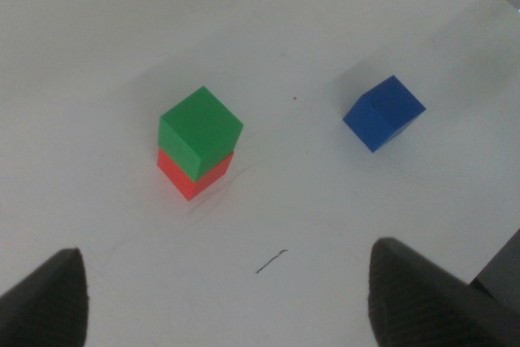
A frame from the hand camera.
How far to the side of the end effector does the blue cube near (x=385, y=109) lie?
0.171 m to the right.
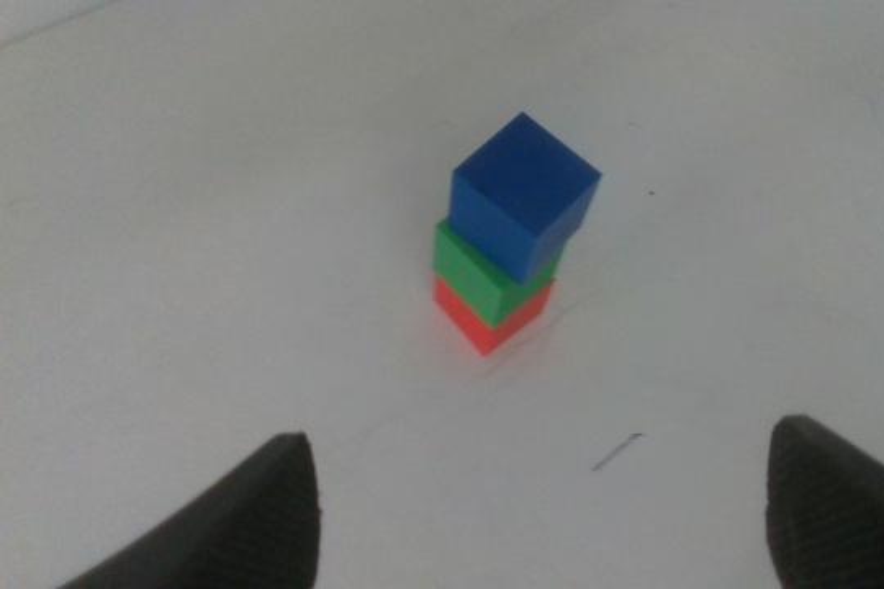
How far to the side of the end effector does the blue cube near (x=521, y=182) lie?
0.005 m to the left.
